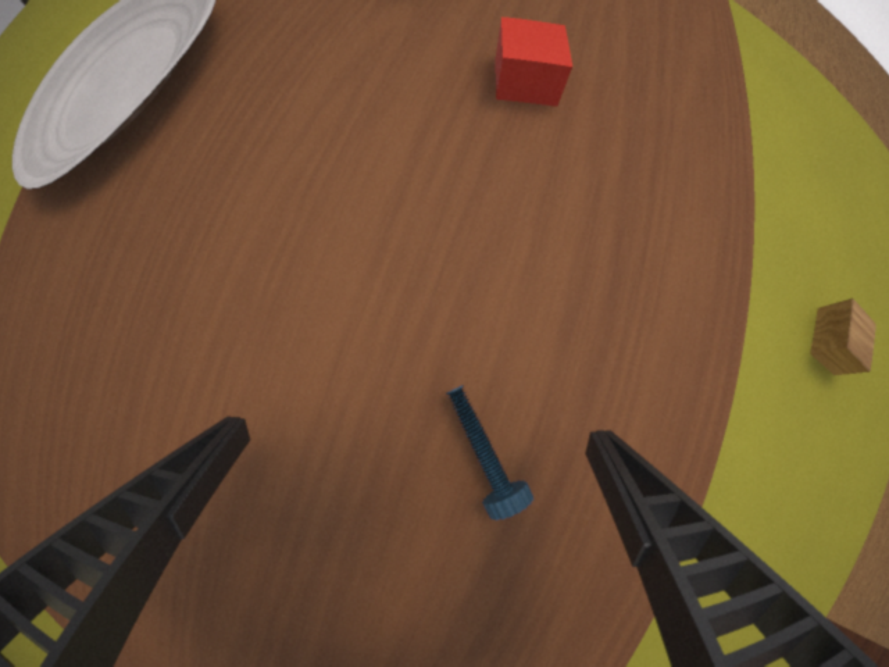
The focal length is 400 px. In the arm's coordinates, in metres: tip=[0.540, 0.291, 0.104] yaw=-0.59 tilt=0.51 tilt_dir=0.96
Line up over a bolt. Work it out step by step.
Bolt: pixel (504, 492)
Where the gripper would land: (421, 427)
Offset right in the image ≈ 0.024 m
Offset up in the image ≈ -0.018 m
Image right, in the arm's axes = (cos(yaw), sin(yaw)) = (cos(-0.59), sin(-0.59)) = (0.831, -0.556)
Image up, in the arm's axes = (-sin(yaw), cos(yaw)) = (0.556, 0.831)
Move = offset right * image right + offset up * image up = 0.024 * (0.831, -0.556) + (-0.018) * (0.556, 0.831) = (0.010, -0.028) m
Target = tip + move = (0.540, 0.291) + (0.010, -0.028) = (0.550, 0.263) m
Length of the move = sqrt(0.010^2 + (-0.028)^2) = 0.030 m
Lined up before moving (within 0.02 m)? 0.030 >= 0.02, so no
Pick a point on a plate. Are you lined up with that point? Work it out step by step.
Plate: pixel (103, 84)
Where the gripper would land: (421, 427)
Offset right in the image ≈ -0.201 m
Offset up in the image ≈ 0.174 m
Image right, in the arm's axes = (cos(yaw), sin(yaw)) = (cos(-0.59), sin(-0.59)) = (0.831, -0.556)
Image up, in the arm's axes = (-sin(yaw), cos(yaw)) = (0.556, 0.831)
Move = offset right * image right + offset up * image up = -0.201 * (0.831, -0.556) + 0.174 * (0.556, 0.831) = (-0.070, 0.256) m
Target = tip + move = (0.540, 0.291) + (-0.070, 0.256) = (0.470, 0.547) m
Length of the move = sqrt((-0.070)^2 + 0.256^2) = 0.265 m
Lined up (within 0.02 m)? 0.265 >= 0.02, so no
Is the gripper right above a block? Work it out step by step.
Block: pixel (532, 61)
Where the gripper would land: (421, 427)
Offset right in the image ≈ 0.035 m
Offset up in the image ≈ 0.122 m
Image right, in the arm's axes = (cos(yaw), sin(yaw)) = (cos(-0.59), sin(-0.59)) = (0.831, -0.556)
Image up, in the arm's axes = (-sin(yaw), cos(yaw)) = (0.556, 0.831)
Move = offset right * image right + offset up * image up = 0.035 * (0.831, -0.556) + 0.122 * (0.556, 0.831) = (0.097, 0.082) m
Target = tip + move = (0.540, 0.291) + (0.097, 0.082) = (0.637, 0.373) m
Length of the move = sqrt(0.097^2 + 0.082^2) = 0.127 m
Lined up (within 0.02 m)? 0.127 >= 0.02, so no
